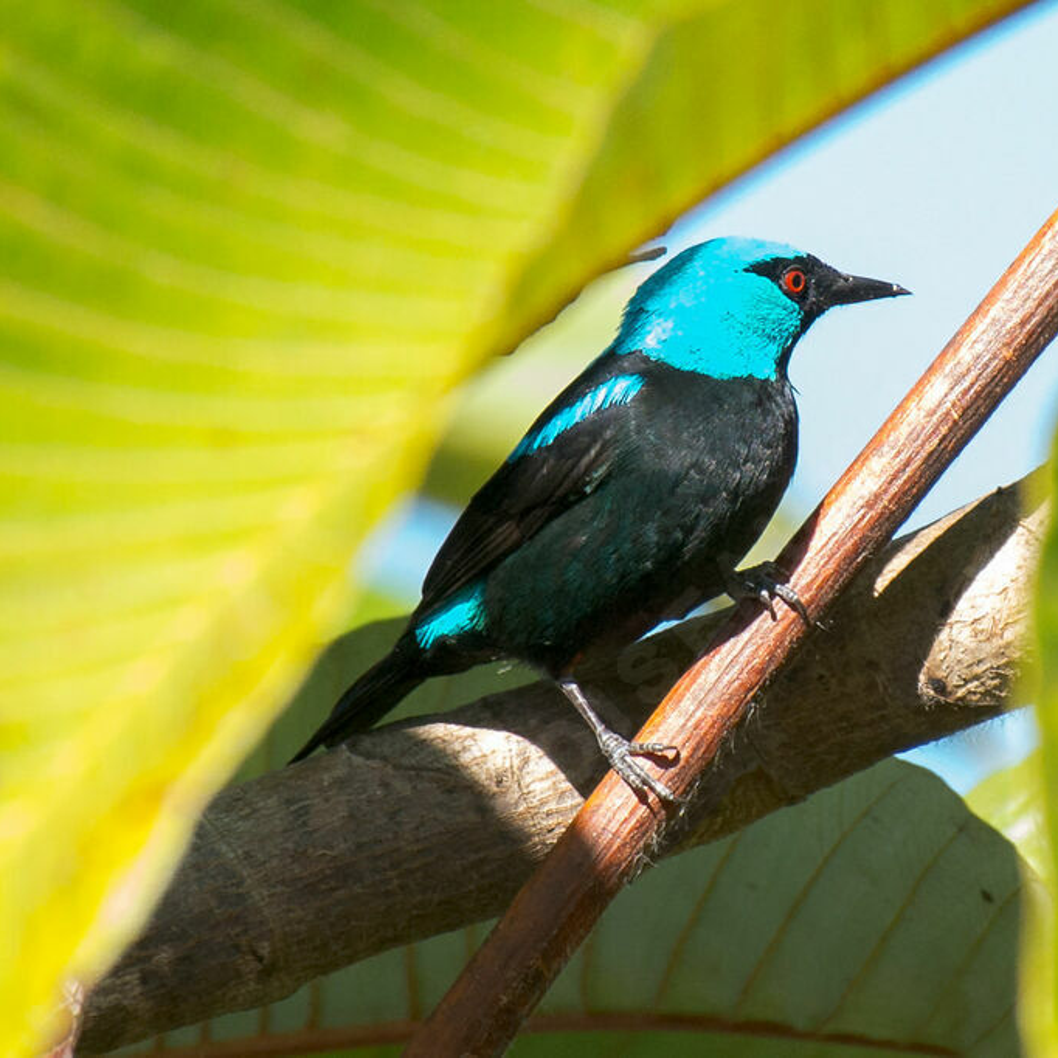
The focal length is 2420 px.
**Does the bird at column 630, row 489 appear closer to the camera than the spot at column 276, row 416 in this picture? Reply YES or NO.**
NO

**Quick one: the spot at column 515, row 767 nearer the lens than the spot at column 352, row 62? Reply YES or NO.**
NO

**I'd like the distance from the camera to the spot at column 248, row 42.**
22.7cm.

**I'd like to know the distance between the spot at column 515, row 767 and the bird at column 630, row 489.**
10.3cm

